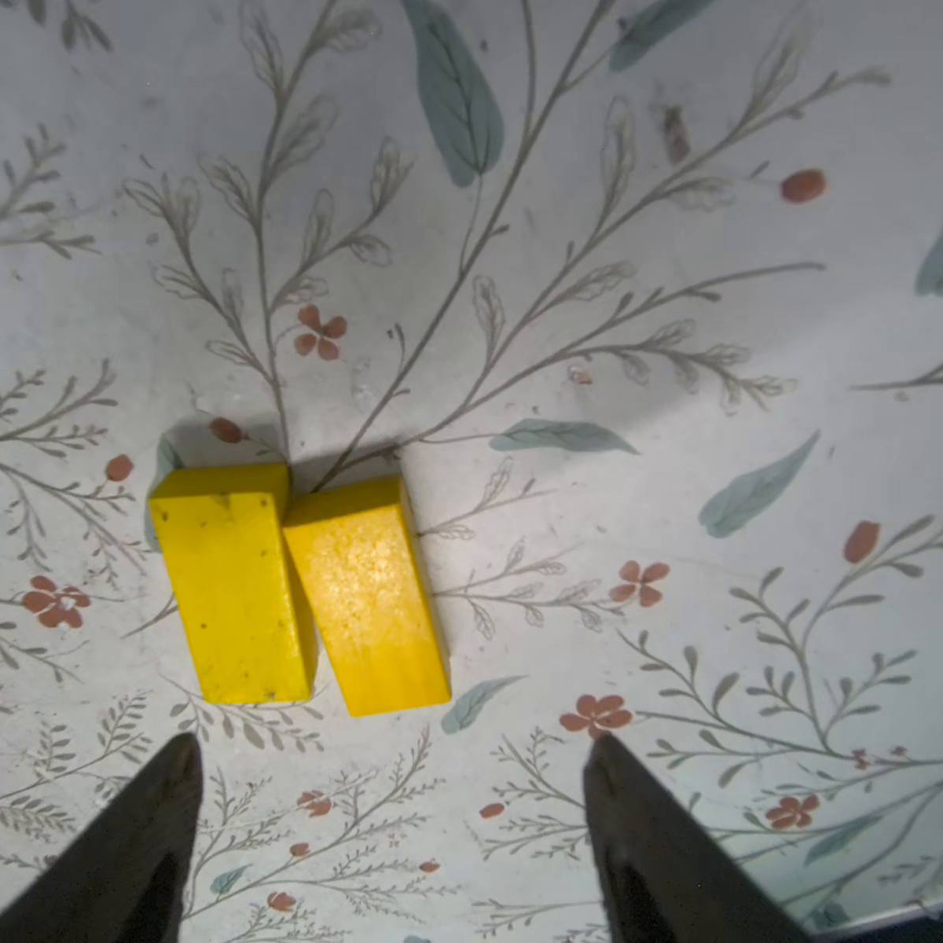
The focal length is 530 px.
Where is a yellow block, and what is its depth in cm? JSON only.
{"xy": [351, 535], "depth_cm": 12.5}
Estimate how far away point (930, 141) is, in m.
0.101
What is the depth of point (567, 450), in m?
0.129
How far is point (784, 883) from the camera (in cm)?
18.8
